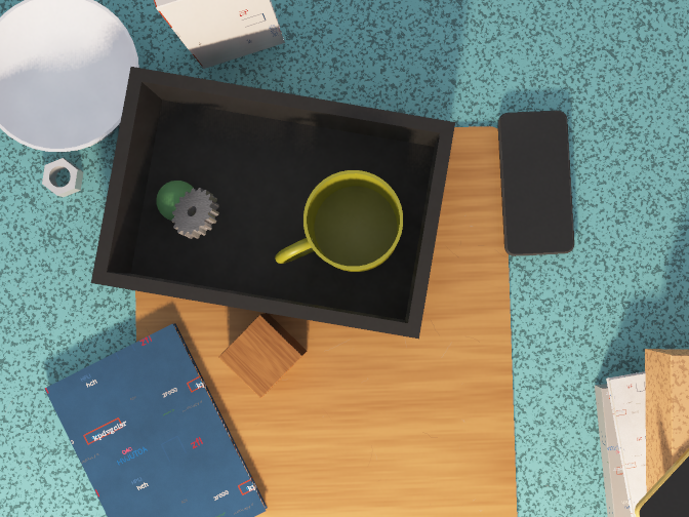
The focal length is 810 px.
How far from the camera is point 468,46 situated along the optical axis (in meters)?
0.82

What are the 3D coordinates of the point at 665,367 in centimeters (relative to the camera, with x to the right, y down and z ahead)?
(28.4, 9.7, 70.5)

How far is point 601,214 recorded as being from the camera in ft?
2.65

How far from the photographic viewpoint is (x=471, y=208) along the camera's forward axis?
31.87 inches

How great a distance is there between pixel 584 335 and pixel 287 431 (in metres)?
0.31

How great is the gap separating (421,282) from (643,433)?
259 mm

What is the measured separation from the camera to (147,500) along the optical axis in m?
0.80

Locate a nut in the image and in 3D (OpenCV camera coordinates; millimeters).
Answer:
(52,173), at (-288, -84, 820)

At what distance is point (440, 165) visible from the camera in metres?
0.74

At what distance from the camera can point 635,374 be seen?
2.537ft

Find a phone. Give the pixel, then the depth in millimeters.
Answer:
(535, 183), 800 millimeters

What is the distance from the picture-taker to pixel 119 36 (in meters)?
0.81

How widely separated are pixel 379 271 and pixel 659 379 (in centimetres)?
28.1

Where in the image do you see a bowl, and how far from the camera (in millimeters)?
[56,73], 829 millimeters

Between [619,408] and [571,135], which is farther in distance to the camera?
[571,135]

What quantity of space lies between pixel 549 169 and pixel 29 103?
1.709ft

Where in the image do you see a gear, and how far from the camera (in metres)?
(195, 213), 0.756 metres

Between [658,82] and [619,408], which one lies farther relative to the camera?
[658,82]

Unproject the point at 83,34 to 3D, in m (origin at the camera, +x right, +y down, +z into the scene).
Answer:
(-0.260, -0.223, 0.826)

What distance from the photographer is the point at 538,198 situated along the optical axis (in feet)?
2.62
